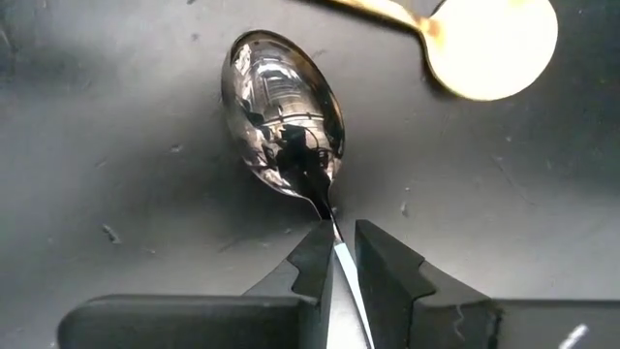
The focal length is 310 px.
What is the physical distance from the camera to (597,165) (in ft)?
0.459

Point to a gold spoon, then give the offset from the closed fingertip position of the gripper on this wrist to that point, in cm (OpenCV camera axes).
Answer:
(489,39), offset (5.3, -6.8, 0.1)

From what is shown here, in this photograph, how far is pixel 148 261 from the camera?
0.351ft

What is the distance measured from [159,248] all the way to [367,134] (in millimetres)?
83

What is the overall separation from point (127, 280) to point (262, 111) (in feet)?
0.247

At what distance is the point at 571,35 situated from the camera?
0.123 meters

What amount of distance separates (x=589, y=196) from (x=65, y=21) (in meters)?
0.212

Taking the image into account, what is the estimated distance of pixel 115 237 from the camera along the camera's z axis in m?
0.103

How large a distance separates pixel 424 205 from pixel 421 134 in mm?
28

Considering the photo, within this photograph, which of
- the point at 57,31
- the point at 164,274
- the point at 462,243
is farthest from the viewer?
the point at 462,243

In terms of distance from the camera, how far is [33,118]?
92 millimetres

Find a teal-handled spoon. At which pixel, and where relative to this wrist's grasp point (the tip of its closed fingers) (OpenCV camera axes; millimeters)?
(281, 121), offset (-19, -35, -19)

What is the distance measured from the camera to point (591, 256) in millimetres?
151

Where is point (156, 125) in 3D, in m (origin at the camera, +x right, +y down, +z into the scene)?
(-0.049, -0.016, 0.099)

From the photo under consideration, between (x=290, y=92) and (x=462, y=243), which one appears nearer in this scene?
(x=290, y=92)

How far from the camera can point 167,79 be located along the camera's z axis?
9.6 cm

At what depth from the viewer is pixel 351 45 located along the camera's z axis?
0.106 meters

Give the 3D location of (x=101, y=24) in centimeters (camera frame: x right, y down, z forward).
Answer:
(-6.1, -4.4, 9.0)

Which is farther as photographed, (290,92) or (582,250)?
(582,250)
